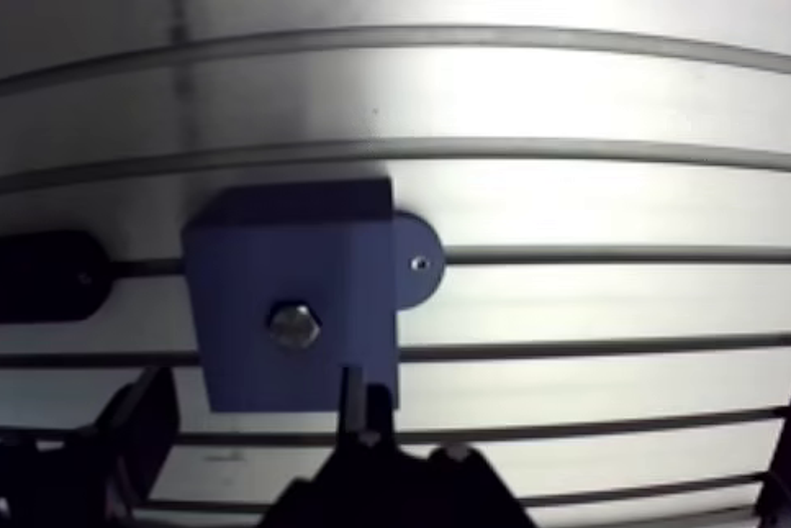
the bolt near column 292, row 320 span across	1.9 centimeters
the bolt near column 292, row 320 camera depth	22.2 centimeters
